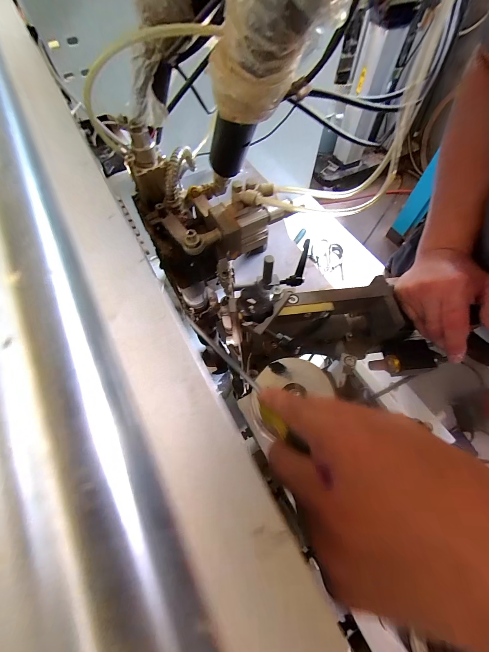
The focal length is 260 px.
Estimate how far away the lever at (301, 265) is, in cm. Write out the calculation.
Endpoints: (309, 239), (281, 284)
True size ≈ 8.3 cm
Size in pixels = √((309 − 281)² + (284 − 239)²) = 53 px
Depth = focal length × true size / size in pixels = 260 × 8.3 / 53 = 40.7 cm
